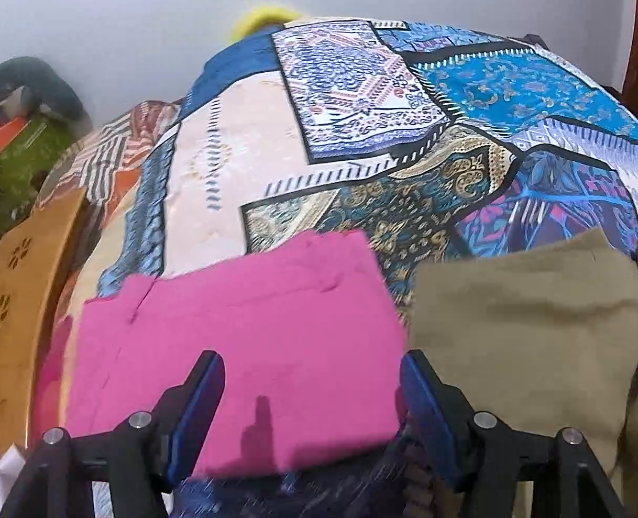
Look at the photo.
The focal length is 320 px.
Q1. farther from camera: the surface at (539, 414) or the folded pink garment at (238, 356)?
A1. the folded pink garment at (238, 356)

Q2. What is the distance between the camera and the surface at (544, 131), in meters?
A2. approx. 0.176 meters

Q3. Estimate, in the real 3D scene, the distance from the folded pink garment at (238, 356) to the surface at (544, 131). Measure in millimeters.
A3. approx. 260 millimeters

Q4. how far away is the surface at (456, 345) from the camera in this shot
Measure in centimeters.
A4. approx. 12.2 centimeters

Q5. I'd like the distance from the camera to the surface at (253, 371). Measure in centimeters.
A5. approx. 17.5 centimeters

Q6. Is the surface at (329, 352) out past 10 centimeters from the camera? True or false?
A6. true

